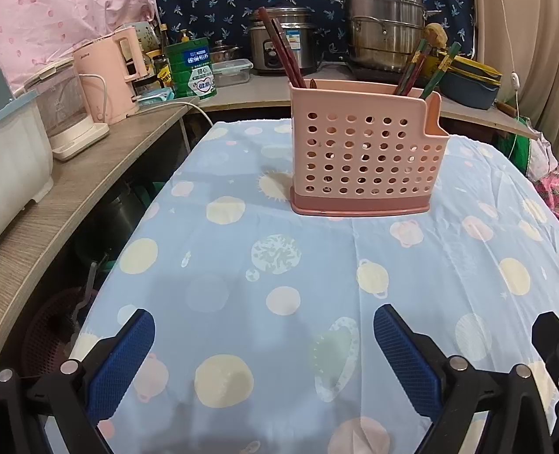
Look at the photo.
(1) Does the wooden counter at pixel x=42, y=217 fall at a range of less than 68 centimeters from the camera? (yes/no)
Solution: yes
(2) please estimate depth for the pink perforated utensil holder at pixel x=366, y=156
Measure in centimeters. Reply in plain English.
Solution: In this image, the depth of the pink perforated utensil holder at pixel x=366, y=156 is roughly 26.8 centimeters.
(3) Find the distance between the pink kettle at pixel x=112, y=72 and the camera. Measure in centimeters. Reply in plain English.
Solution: From the viewpoint of this photo, the pink kettle at pixel x=112, y=72 is 49.3 centimeters away.
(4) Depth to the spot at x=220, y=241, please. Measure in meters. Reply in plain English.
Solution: The distance between the lens and the spot at x=220, y=241 is 0.290 meters.
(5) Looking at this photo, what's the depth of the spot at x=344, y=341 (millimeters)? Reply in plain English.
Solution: In camera coordinates, the spot at x=344, y=341 has a depth of 204 millimeters.
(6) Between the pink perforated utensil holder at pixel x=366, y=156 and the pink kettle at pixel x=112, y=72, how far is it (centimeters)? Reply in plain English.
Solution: Straight-line distance, the pink kettle at pixel x=112, y=72 to the pink perforated utensil holder at pixel x=366, y=156: 63.1 centimeters.
